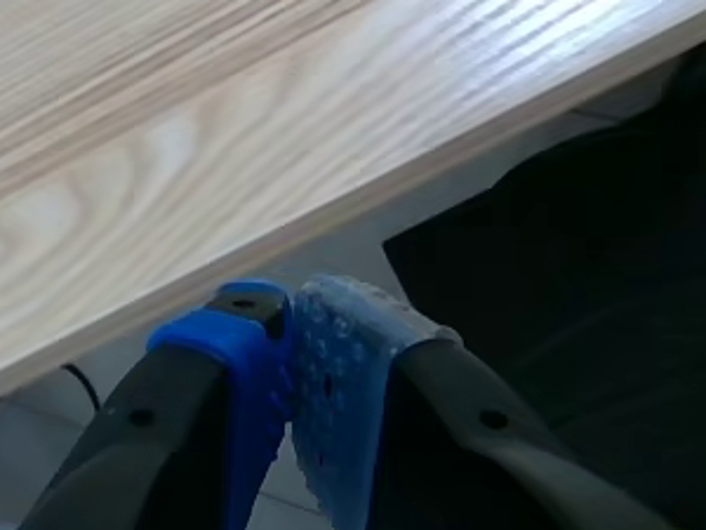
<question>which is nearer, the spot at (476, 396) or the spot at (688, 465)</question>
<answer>The spot at (476, 396)</answer>
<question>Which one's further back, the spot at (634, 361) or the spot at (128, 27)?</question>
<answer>The spot at (634, 361)</answer>
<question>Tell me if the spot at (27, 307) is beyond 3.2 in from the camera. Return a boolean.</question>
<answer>True</answer>
